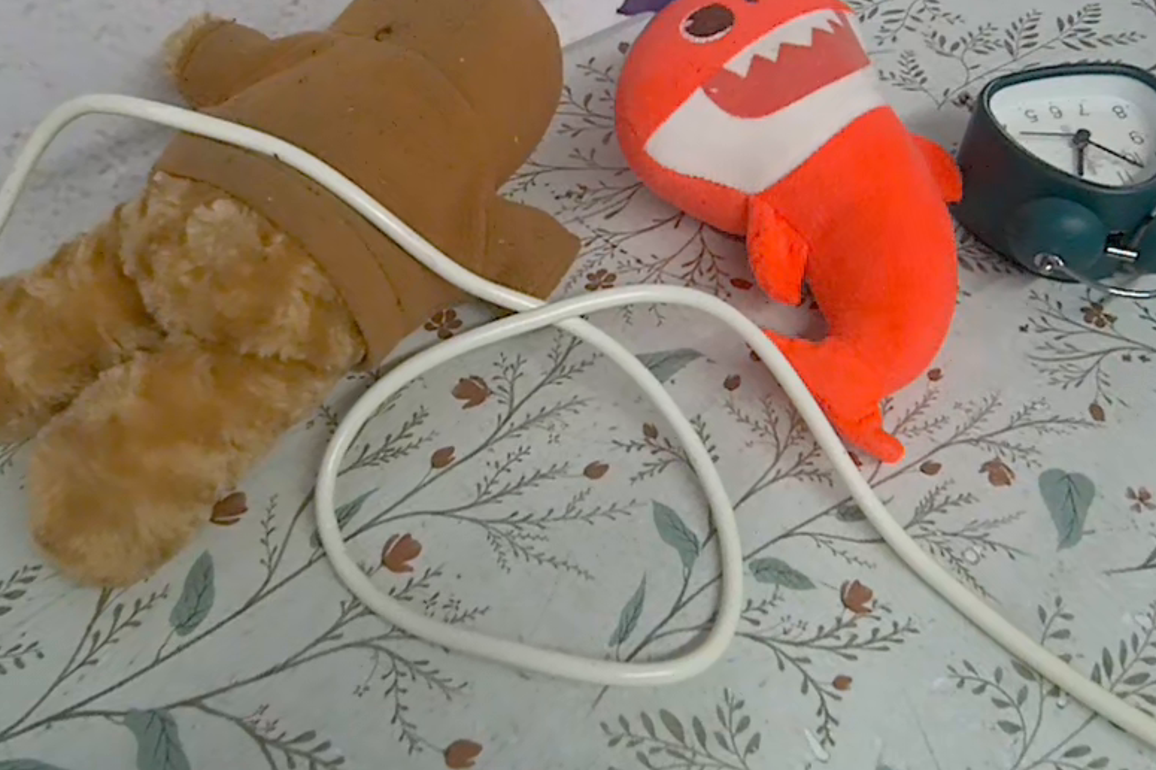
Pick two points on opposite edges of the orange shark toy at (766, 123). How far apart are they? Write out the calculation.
True size ≈ 18.0 cm
Opposite edges: (671, 0), (940, 347)
Size in the image = sqrt((940 - 671)^2 + (347 - 0)^2) = 439 px
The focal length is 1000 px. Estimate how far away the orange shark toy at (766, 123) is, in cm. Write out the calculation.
Distance = focal length * true size / size in the image = 1000 * 18.0 / 439 = 41.0 cm
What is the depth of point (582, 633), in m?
0.347
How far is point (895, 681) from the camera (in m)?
0.328
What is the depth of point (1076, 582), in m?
0.347
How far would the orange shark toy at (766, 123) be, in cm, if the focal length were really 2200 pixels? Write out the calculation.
Distance = focal length * true size / size in the image = 2200 * 18.0 / 439 = 90.2 cm
